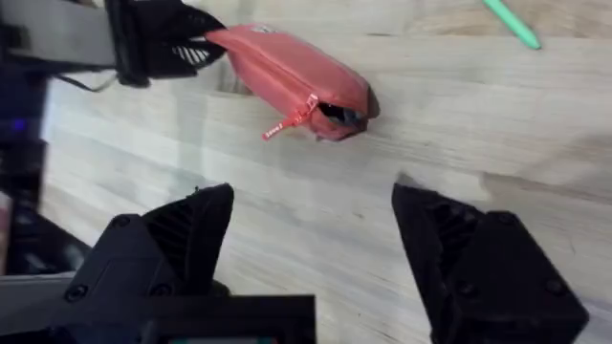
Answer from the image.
1. Is the spot at pixel column 428, row 112 or the spot at pixel column 582, row 150 the nearer one?
spot at pixel column 582, row 150
2. how far is it the spot at pixel column 68, row 153 to the spot at pixel column 583, row 193
Report lengths in inches.
36.4
3. From the camera, how far is the spot at pixel column 502, row 43 (inches)?
13.2
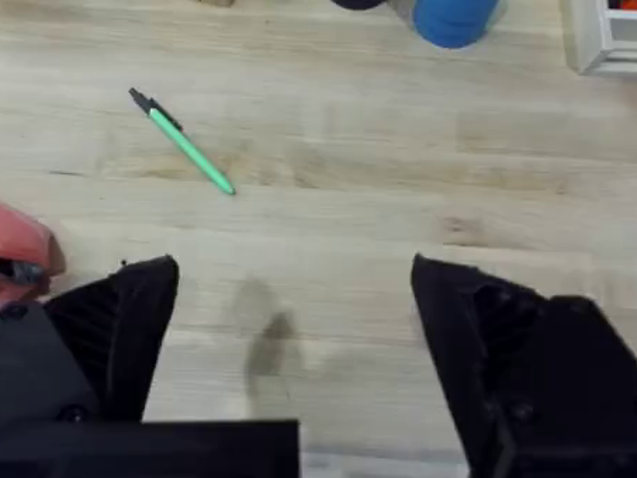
4. how far is it the spot at pixel column 378, row 245 to the spot at pixel column 49, row 138
Report lengths in inches.
12.8
5. From the camera, how far is the spot at pixel column 532, row 257 (inches)?
18.2
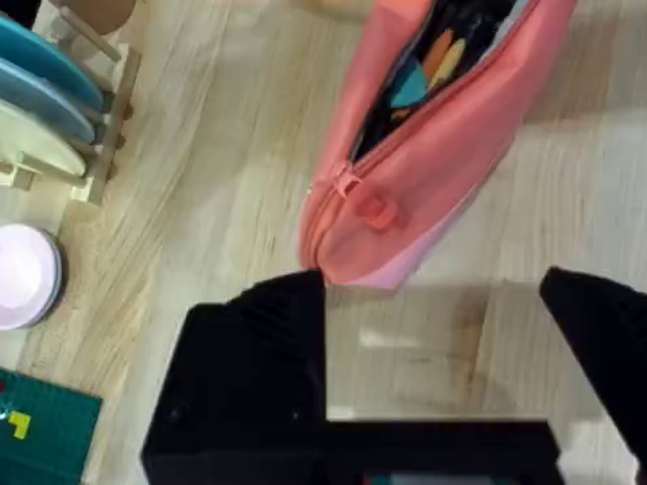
6. how far is it the spot at pixel column 549, row 171 to the spot at pixel column 401, row 396
Report lengths in inches.
6.7
7. From the camera, how far is the spot at pixel column 518, row 31 (inches)?
9.7
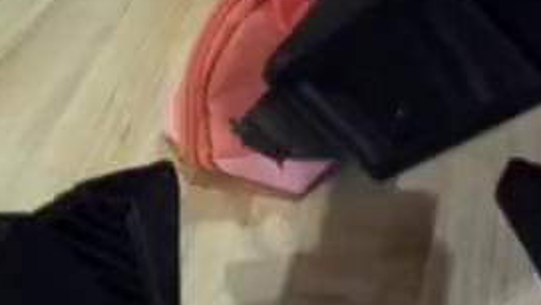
8. how far is it the spot at pixel column 52, row 254 to the spot at pixel column 540, row 40
Report lengths in inches.
4.5
9. From the camera, how far is the spot at pixel column 247, row 46 (inches)?
10.8
